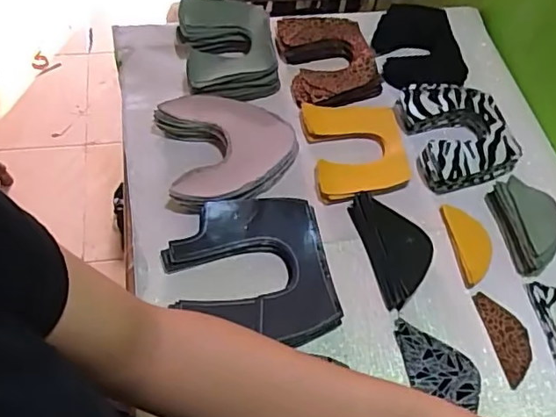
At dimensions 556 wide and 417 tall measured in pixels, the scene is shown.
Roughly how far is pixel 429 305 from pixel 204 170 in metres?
0.31

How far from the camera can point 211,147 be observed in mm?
779

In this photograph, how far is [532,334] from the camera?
660mm

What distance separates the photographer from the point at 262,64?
0.79 metres

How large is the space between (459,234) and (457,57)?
32.5 centimetres

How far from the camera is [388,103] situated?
838 millimetres

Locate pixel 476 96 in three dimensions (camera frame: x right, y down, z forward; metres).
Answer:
(0.279, -0.159, 0.805)

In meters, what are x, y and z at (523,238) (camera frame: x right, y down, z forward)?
(0.299, 0.036, 0.704)

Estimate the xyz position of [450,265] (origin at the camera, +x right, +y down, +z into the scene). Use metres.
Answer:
(0.208, 0.069, 0.693)

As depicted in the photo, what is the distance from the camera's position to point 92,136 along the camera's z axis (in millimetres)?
1758

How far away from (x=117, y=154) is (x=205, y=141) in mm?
1037

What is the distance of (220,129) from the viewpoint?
736 millimetres

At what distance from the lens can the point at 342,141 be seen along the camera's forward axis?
31.71 inches

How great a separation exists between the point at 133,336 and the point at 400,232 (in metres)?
0.43

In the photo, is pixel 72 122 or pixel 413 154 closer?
pixel 413 154

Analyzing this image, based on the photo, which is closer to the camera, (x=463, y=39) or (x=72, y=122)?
(x=463, y=39)

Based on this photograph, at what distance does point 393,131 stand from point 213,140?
255 mm

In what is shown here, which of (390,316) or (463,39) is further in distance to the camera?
(463,39)

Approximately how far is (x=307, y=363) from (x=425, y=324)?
1.071ft

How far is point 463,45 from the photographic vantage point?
929 millimetres

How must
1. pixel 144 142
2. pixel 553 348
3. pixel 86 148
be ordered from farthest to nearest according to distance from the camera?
pixel 86 148 → pixel 144 142 → pixel 553 348

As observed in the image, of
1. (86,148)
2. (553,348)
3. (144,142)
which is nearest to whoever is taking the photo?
(553,348)

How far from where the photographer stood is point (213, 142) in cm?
77.5
